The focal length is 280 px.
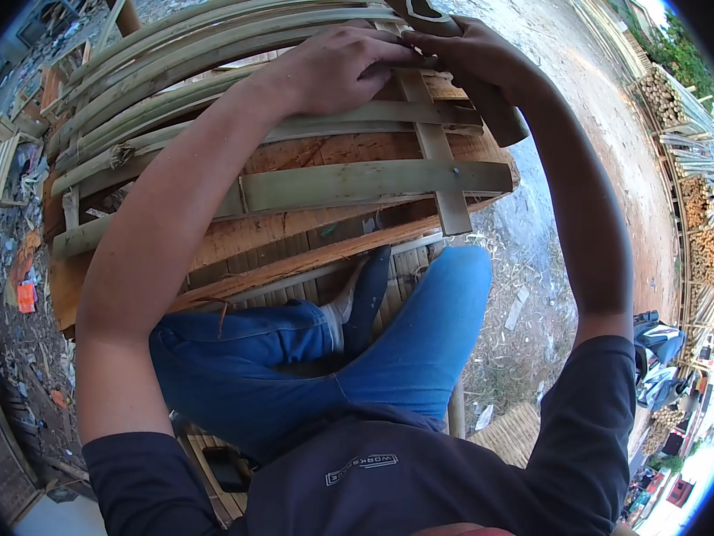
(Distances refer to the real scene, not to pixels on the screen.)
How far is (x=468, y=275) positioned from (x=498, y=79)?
40.5 cm

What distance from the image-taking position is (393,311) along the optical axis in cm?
60.5

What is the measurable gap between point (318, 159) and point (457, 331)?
402 mm

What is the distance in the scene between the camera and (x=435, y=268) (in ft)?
1.816

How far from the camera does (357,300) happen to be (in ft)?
1.718

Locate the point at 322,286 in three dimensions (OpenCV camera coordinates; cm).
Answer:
(-7.4, 4.0, 58.5)

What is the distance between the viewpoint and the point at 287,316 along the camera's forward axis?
51.6 cm

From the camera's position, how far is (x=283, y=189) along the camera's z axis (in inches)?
8.04

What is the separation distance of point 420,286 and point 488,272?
0.167 m

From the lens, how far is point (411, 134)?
0.816 ft

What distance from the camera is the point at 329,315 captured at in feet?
1.745

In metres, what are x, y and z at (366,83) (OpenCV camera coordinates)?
(0.009, -0.156, 0.195)

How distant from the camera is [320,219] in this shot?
0.764 ft

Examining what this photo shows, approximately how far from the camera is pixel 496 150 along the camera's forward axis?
0.267 meters

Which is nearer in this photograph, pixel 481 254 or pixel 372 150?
pixel 372 150

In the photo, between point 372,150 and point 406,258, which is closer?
point 372,150

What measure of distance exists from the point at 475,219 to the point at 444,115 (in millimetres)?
1267

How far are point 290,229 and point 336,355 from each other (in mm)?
367

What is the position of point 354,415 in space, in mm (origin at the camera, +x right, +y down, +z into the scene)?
(-2, 229, 384)

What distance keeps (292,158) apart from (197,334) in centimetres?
35.7
